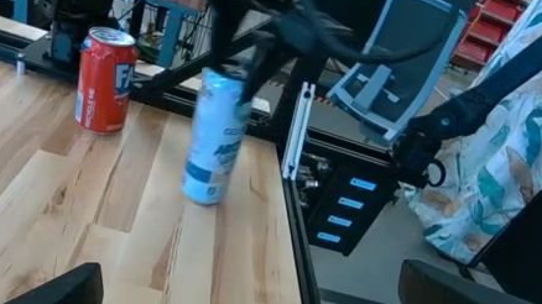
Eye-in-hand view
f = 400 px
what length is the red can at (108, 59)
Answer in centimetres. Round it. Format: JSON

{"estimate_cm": 13}

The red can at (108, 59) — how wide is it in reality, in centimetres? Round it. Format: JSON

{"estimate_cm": 6}

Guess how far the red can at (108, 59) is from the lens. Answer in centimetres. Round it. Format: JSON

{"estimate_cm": 47}

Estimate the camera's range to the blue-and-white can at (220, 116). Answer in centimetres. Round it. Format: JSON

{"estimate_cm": 41}

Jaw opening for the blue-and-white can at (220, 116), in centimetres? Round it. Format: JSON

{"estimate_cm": 5}

